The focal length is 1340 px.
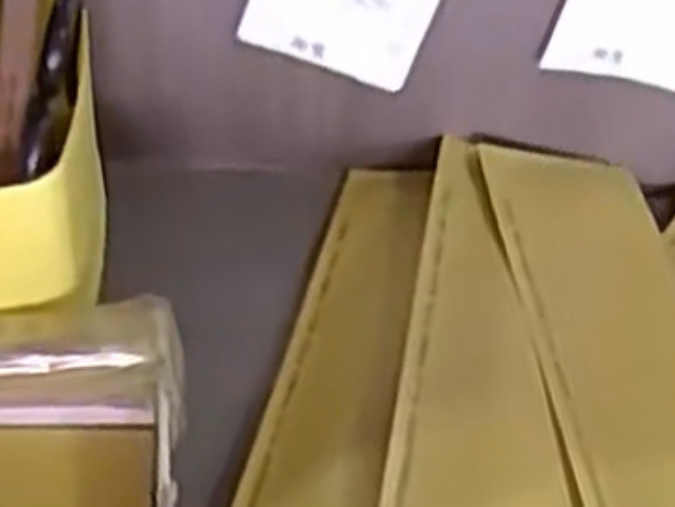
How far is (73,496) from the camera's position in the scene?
486 mm

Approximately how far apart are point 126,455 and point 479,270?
0.547 feet

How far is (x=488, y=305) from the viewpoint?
0.550 m

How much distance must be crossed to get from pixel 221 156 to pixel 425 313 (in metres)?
0.154

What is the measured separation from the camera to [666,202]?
63.6 centimetres

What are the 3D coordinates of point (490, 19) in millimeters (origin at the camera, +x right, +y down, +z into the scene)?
(66, -100, 565)

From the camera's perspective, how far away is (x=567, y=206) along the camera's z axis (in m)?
0.603

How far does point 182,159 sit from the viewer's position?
0.641 metres

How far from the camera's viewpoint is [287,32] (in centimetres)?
57.3

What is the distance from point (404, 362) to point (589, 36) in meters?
0.171

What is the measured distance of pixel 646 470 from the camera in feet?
1.626

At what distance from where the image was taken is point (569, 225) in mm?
595

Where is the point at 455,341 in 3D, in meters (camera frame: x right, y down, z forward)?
(0.046, 0.034, 0.526)

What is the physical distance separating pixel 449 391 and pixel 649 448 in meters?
0.079

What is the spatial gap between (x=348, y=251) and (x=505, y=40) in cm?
11.6

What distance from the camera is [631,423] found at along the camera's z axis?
1.683 feet

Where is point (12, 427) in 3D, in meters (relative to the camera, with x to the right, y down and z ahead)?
(-0.120, 0.064, 0.506)

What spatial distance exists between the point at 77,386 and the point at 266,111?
17.5cm
